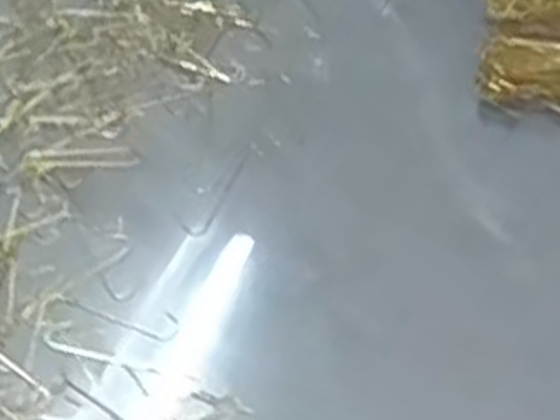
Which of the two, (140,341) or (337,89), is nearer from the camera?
(140,341)

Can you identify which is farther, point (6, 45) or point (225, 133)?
point (6, 45)

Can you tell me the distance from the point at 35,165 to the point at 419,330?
0.741ft

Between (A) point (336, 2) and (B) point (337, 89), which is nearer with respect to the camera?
(B) point (337, 89)

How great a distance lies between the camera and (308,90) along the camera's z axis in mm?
610

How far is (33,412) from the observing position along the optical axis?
465 millimetres

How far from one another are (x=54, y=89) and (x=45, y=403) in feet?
0.73

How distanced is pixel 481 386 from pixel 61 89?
0.30 meters

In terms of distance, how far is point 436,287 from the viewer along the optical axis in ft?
1.64

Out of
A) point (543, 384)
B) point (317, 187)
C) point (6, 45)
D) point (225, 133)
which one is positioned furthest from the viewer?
point (6, 45)

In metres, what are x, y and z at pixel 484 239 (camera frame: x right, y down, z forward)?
(0.097, 0.014, 0.517)

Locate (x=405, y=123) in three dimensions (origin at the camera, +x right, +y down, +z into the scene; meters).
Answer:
(0.066, -0.046, 0.580)

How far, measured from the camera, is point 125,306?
1.658ft

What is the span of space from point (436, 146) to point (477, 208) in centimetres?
4.9

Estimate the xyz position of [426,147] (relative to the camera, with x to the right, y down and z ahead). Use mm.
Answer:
(75, -32, 562)

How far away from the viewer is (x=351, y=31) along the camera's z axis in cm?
65.2

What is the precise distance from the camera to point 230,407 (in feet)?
1.51

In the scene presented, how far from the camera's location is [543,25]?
0.62 m

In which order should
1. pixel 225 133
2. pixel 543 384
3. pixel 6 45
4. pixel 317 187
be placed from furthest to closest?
pixel 6 45
pixel 225 133
pixel 317 187
pixel 543 384

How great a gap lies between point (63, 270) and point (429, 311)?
0.566 ft

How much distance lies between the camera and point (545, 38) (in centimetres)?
60.6

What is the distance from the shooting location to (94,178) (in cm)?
56.8

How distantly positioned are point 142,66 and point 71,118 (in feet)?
0.17
